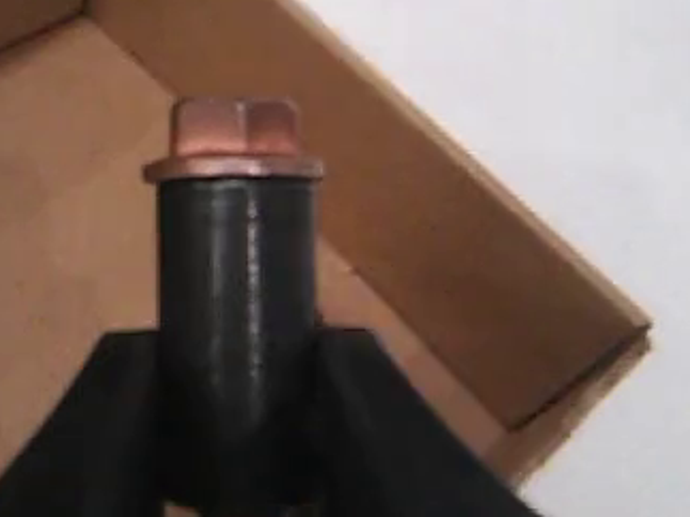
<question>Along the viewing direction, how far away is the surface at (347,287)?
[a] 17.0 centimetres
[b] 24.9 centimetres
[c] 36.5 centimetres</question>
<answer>b</answer>
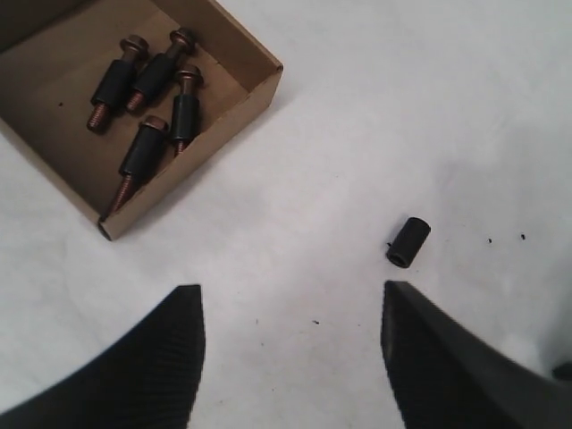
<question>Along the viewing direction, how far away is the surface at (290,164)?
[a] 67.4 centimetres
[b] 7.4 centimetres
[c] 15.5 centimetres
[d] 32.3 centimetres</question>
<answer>d</answer>
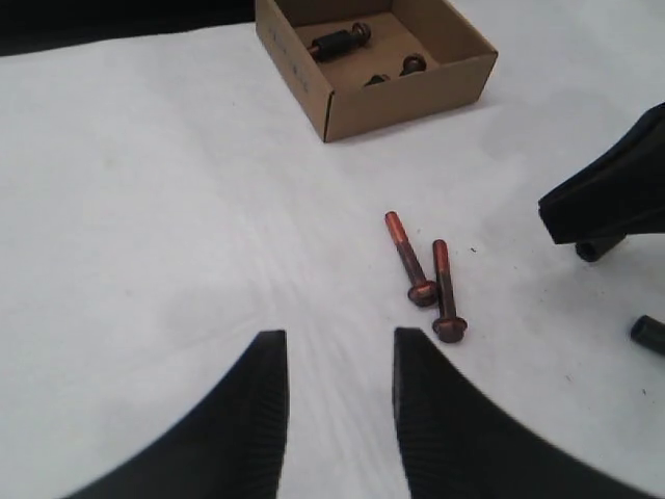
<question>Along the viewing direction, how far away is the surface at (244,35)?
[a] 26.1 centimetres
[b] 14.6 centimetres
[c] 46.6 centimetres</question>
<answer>c</answer>
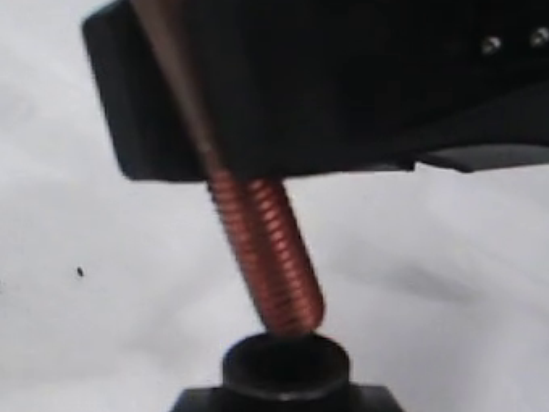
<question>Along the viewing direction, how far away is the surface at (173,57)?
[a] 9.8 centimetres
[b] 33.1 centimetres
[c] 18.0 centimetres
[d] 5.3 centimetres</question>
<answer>a</answer>
